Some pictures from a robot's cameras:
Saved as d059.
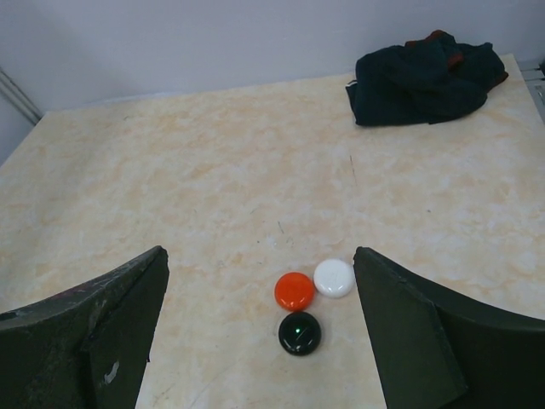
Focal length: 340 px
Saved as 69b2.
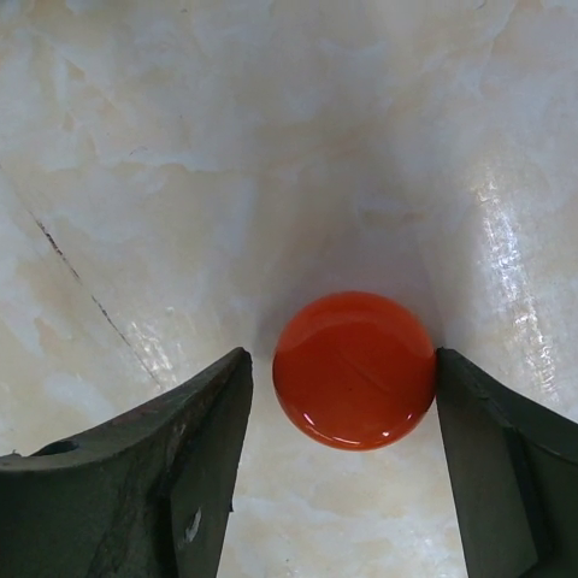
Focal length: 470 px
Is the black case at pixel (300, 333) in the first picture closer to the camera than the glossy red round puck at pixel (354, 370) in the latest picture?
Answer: No
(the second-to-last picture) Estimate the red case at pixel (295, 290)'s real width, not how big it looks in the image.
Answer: Around 4.8cm
